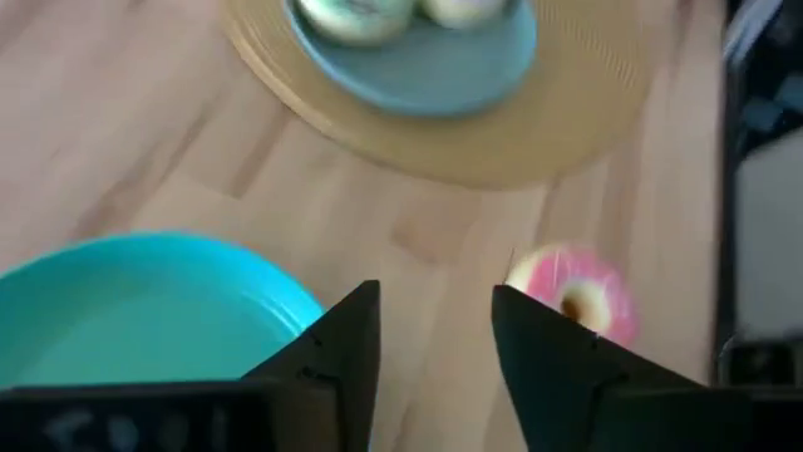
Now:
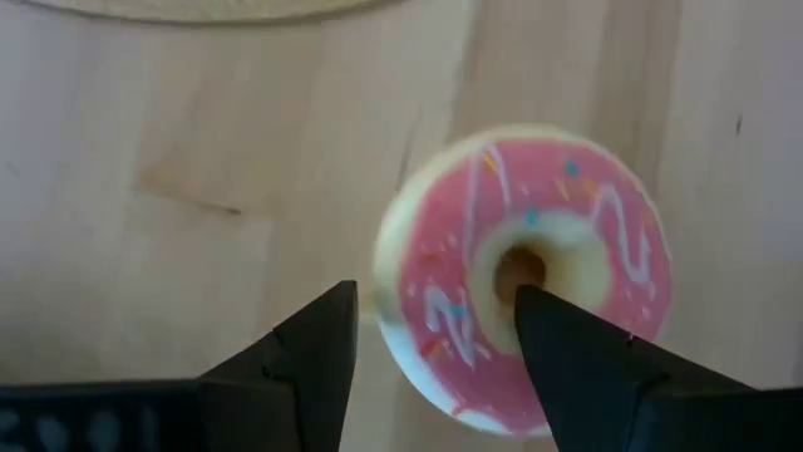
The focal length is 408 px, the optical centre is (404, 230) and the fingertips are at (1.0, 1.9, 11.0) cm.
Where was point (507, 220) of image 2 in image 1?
[572, 277]
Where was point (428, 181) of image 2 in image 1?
[535, 260]
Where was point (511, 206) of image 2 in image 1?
[571, 275]
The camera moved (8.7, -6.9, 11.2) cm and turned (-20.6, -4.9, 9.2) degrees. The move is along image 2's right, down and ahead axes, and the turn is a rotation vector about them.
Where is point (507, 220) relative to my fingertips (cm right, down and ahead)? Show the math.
In image 1: (572, 277)
Lens distortion: small
Without the rotation = (572, 277) rotated by (20.6, 4.9, -9.2) degrees = (615, 94)
Disparity in y = 94 - 220 = -126 px
Pixels from centre = 94 - 230 = -136 px
Depth = (focal length * move down - pixels from centre * move ahead) / disparity = (408 * (-6.9) - (-136) * 11.2) / (-126) = (-2815.2 - (-1523.2)) / (-126) = -1292 / (-126) = 10.3 cm
Right of the camera = (x - centre x) * depth / focal length = (507 - 404) * 10.3 / 408 = 2.6 cm
Down from the camera = (y - centre y) * depth / focal length = (220 - 230) * 10.3 / 408 = -0.3 cm
Offset = (right, down, depth) - fingertips = (2.6, -0.3, 10.3) - (1.0, 1.9, 11.0) = (1.6, -2.2, -0.7) cm
Between the fingers? no
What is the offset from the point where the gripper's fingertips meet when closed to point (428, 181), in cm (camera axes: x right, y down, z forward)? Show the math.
In image 1: (535, 260)
Lens distortion: small
Without the rotation = (535, 260) rotated by (20.6, 4.9, -9.2) degrees = (574, 82)
Disparity in x = 574 - 428 = 146 px
Pixels from centre = 574 - 404 = 170 px
Depth = (focal length * move right - pixels from centre * move ahead) / disparity = (408 * 8.7 - 170 * 11.2) / 146 = (3549.6 - 1904) / 146 = 1645.6 / 146 = 11.3 cm
Right of the camera = (x - centre x) * depth / focal length = (428 - 404) * 11.3 / 408 = 0.7 cm
Down from the camera = (y - centre y) * depth / focal length = (181 - 230) * 11.3 / 408 = -1.4 cm
Offset = (right, down, depth) - fingertips = (0.7, -1.4, 11.3) - (1.0, 1.9, 11.0) = (-0.3, -3.3, 0.3) cm
Between the fingers? no
